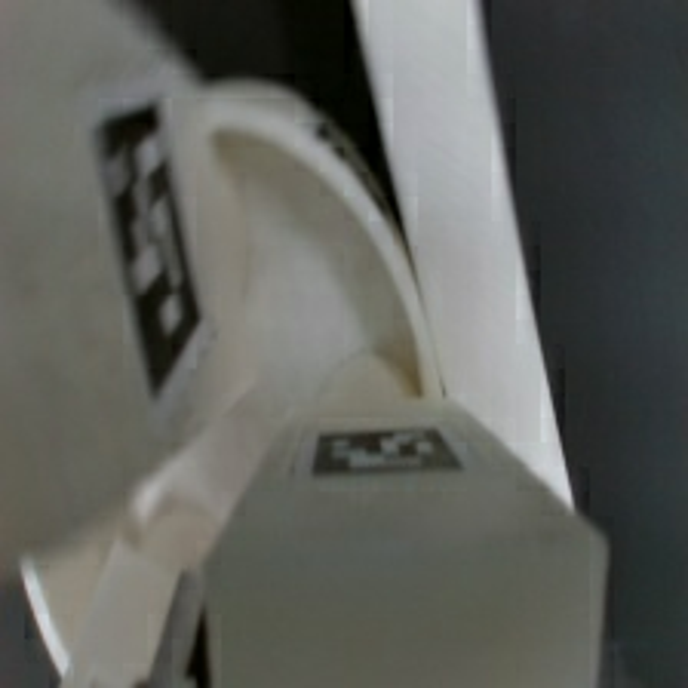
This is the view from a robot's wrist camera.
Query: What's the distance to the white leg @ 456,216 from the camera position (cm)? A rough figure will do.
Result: 10 cm.
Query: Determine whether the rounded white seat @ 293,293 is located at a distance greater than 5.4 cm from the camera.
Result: Yes.
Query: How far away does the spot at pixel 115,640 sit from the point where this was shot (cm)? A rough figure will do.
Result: 10 cm.
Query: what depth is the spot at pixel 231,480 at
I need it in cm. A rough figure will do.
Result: 14 cm.
